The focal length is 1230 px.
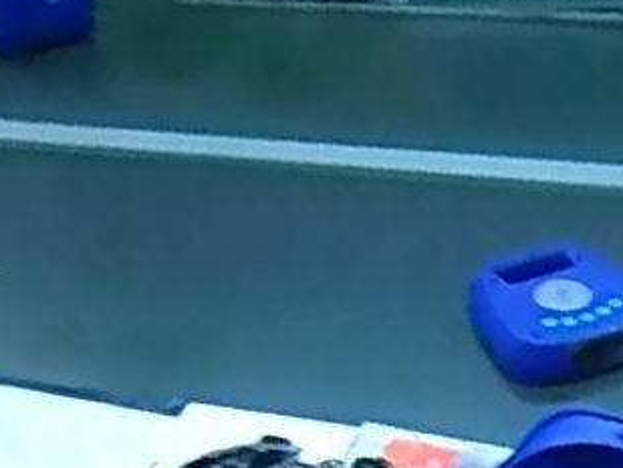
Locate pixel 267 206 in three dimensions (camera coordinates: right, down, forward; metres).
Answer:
(-0.056, -0.034, 1.577)

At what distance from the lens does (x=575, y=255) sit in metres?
1.175

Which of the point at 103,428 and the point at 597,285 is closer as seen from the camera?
the point at 103,428

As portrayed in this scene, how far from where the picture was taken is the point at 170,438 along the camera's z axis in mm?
1050

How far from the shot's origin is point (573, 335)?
3.495 ft

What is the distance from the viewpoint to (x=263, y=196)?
1569 millimetres

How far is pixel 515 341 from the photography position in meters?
1.097

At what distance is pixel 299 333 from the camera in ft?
5.616

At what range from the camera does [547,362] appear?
1061mm

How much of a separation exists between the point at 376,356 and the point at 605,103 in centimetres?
47.1

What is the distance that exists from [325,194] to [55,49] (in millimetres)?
467

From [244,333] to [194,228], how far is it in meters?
0.206

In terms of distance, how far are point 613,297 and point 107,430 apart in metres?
0.471

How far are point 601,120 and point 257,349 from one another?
0.573 meters

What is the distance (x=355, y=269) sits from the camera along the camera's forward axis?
5.397 feet

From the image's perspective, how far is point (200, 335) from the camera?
174.5 cm

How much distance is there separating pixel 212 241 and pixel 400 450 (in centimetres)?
68.4

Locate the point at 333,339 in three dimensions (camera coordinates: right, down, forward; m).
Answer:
(0.031, 0.149, 1.720)

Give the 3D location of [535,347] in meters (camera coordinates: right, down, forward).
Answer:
(0.196, 0.099, 1.062)
